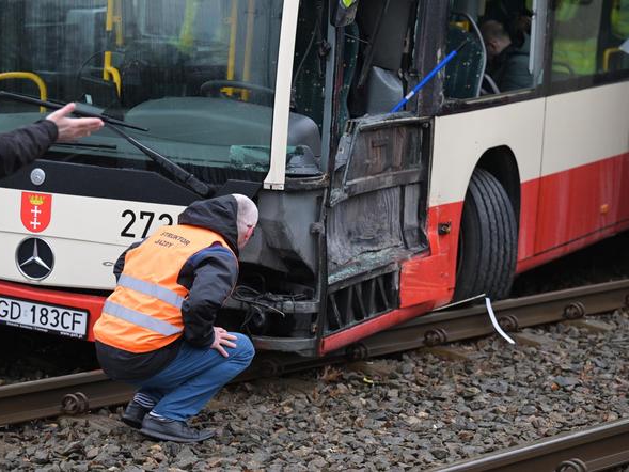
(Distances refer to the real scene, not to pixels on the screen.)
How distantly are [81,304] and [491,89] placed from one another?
12.9 feet

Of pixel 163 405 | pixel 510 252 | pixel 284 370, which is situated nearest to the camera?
pixel 163 405

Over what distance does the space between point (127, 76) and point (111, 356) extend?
212 cm

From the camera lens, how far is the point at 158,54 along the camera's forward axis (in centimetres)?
1178

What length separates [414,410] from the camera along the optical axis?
1213 cm

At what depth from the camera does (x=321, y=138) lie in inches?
472

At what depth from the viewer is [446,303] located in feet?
47.7

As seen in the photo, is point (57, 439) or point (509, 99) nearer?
point (57, 439)

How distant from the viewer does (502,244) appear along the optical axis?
49.8 ft

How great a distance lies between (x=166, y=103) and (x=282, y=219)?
2.97 ft

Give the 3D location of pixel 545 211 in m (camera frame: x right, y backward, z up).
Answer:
(1.56, -16.16, 0.16)

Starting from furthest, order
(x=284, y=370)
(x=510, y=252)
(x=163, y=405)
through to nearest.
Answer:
(x=510, y=252) > (x=284, y=370) > (x=163, y=405)

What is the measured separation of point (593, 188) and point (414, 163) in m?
4.10

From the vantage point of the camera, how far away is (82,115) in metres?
11.7

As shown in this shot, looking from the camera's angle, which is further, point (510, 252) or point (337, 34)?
point (510, 252)

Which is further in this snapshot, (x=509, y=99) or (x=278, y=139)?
(x=509, y=99)

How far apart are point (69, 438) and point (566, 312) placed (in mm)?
5924

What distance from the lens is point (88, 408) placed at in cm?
1139

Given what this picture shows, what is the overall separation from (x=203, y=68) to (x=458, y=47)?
2828mm

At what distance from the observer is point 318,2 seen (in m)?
12.0

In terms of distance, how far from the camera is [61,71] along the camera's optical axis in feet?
39.5

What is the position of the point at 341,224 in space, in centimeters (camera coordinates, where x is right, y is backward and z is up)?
(14, -1233, 6)

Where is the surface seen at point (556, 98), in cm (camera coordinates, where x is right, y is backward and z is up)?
(160, -1584, 91)
